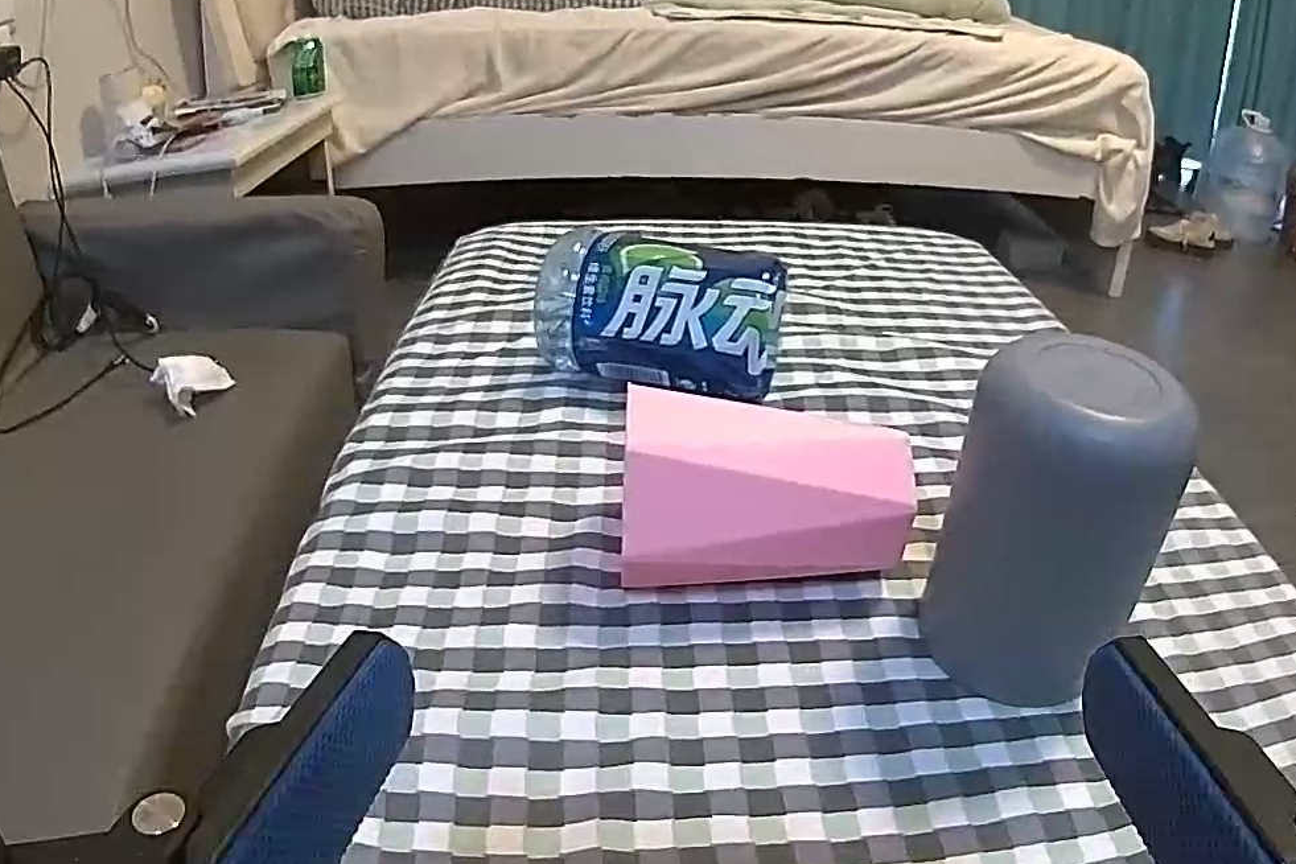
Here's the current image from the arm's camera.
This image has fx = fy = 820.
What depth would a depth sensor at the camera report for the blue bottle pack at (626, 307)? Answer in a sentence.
Relative to the camera, the blue bottle pack at (626, 307) sits at a depth of 35.8 cm.
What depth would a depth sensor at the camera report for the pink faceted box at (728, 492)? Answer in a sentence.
Relative to the camera, the pink faceted box at (728, 492) sits at a depth of 25.0 cm.
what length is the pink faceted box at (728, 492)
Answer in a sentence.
The longest visible dimension of the pink faceted box at (728, 492) is 9.5 cm.
